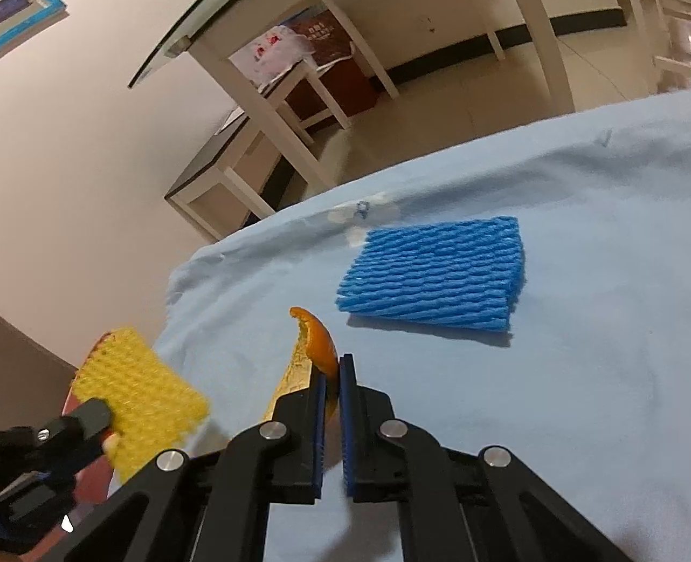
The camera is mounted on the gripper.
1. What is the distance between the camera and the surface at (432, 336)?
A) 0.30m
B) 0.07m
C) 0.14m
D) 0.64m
C
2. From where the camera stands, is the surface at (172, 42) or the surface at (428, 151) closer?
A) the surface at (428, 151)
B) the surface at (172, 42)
B
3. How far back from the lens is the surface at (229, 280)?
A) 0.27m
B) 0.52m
A
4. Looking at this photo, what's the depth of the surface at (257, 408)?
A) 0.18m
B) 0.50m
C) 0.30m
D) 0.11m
A
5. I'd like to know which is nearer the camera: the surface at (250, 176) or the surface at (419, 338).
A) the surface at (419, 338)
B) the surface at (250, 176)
A
